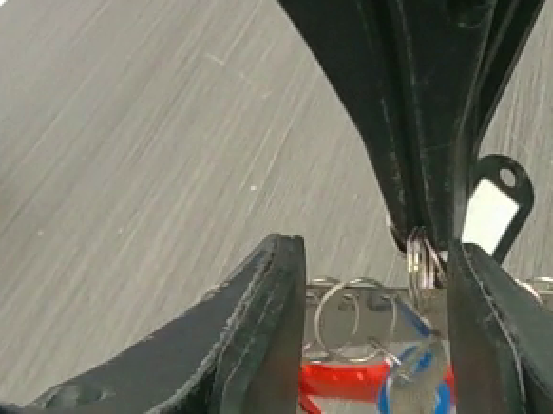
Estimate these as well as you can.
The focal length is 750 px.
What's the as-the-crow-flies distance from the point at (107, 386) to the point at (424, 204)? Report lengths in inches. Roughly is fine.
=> 4 in
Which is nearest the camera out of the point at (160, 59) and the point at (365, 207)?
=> the point at (365, 207)
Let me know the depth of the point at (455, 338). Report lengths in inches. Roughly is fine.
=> 5 in
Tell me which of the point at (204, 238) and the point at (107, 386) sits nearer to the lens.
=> the point at (107, 386)
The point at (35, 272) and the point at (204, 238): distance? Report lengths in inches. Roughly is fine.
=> 5 in
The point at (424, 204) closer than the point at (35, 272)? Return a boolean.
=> true
